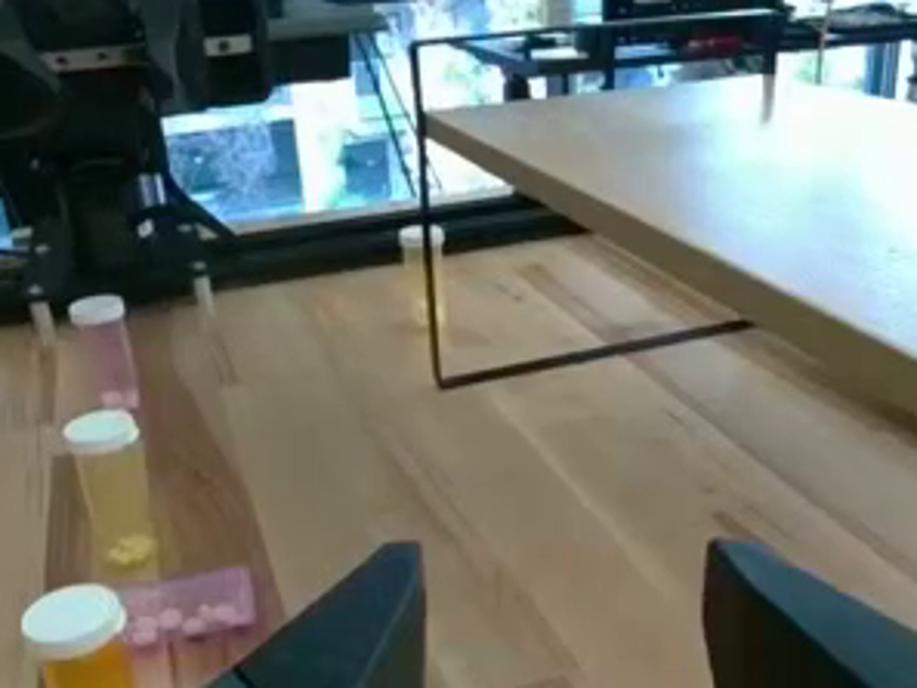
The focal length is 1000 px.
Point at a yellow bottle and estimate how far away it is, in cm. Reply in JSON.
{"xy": [72, 621], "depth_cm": 27.3}
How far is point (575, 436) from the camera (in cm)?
48.8
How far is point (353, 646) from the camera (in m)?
0.08
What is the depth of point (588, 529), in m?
0.41
